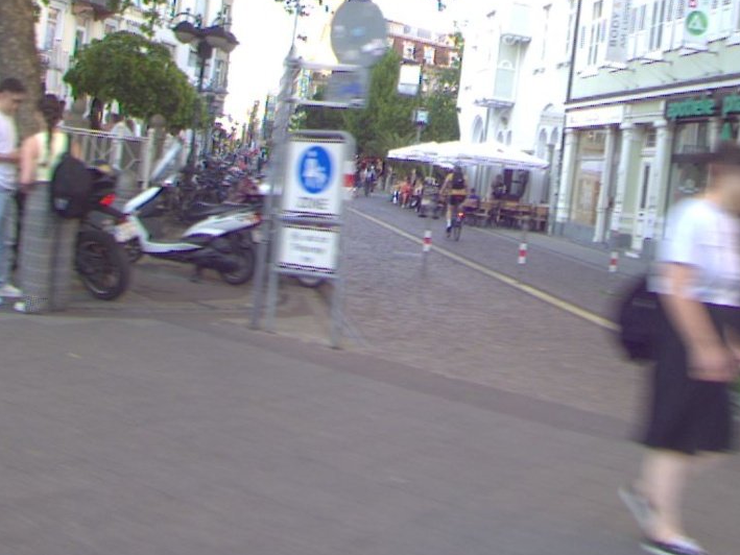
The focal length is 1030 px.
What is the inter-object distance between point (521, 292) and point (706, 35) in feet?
33.4

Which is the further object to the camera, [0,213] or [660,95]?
[660,95]

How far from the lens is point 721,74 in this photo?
21.5 meters

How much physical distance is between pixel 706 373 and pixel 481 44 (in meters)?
36.5

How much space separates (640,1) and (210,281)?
1845cm

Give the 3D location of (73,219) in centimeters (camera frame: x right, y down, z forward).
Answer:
(-229, -45, 832)

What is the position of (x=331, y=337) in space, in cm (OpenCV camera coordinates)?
(-30, 47, 884)

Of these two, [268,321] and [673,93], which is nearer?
[268,321]

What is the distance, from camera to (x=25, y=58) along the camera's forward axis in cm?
1312

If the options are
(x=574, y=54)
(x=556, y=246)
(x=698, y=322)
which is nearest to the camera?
(x=698, y=322)

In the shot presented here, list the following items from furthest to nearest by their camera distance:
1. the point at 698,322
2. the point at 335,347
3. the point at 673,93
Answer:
the point at 673,93
the point at 335,347
the point at 698,322

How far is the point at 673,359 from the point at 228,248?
7.75m

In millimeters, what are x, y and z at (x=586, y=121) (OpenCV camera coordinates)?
(6376, -4409, 29574)

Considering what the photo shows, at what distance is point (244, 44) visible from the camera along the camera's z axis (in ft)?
63.9

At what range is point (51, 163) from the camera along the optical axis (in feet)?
27.0

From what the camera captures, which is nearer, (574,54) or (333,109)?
(574,54)

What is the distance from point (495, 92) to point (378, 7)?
97.2 ft

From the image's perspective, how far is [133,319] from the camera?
8649 millimetres

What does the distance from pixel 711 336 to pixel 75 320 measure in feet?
18.0

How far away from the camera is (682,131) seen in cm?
2407

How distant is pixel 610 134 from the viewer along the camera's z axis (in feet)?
91.4

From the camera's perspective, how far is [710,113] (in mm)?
21366

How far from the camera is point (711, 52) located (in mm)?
21953
